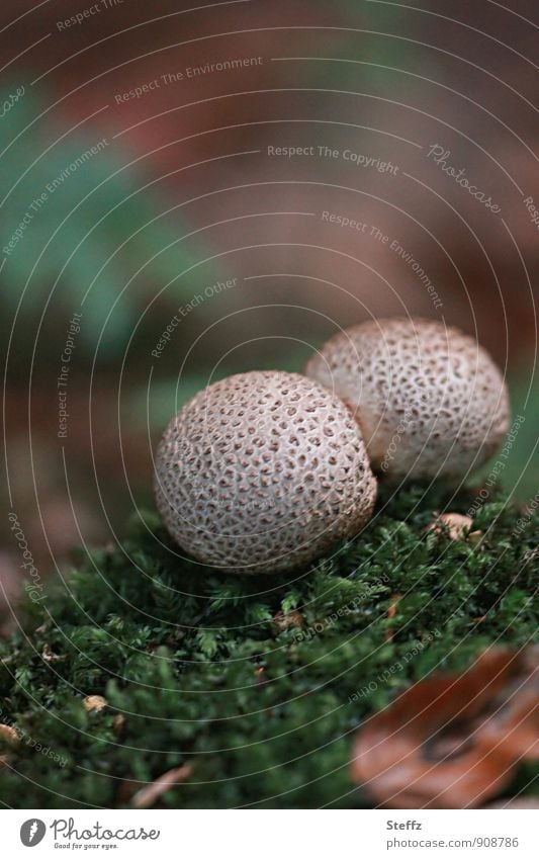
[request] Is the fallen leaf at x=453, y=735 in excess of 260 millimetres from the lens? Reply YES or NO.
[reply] NO.
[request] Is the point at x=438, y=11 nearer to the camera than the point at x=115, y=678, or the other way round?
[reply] The point at x=115, y=678.
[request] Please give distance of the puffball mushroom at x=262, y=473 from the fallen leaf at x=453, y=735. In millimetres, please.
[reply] 55 millimetres.
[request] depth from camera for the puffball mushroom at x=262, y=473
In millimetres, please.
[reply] 221 millimetres.
